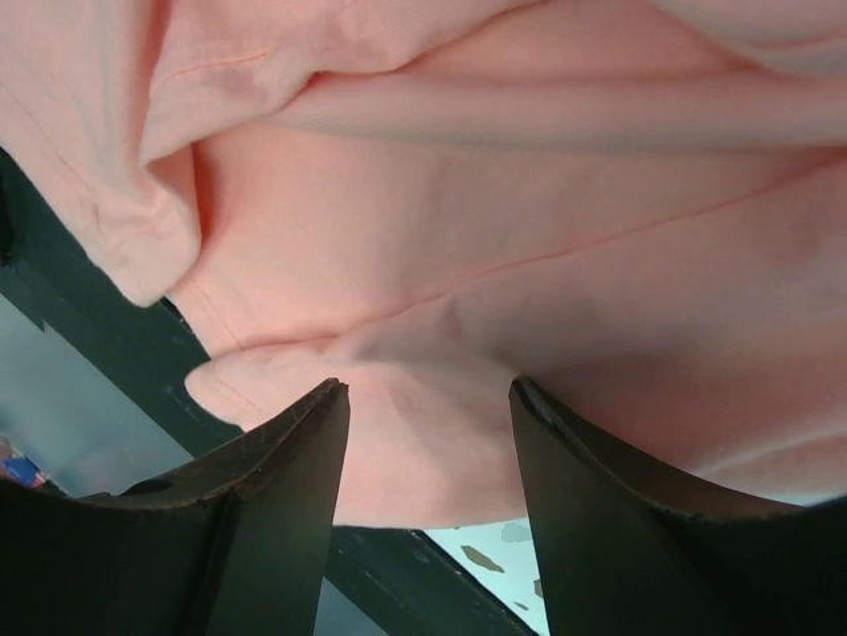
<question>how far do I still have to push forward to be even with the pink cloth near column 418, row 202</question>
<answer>2.7 cm</answer>
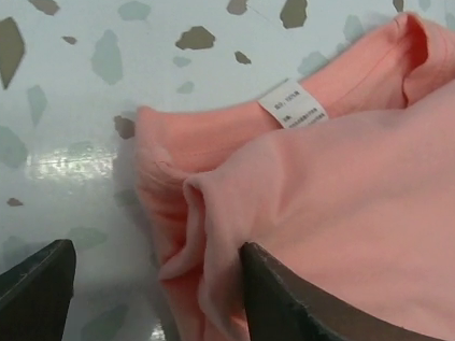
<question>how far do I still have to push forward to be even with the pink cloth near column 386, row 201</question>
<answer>3.1 cm</answer>
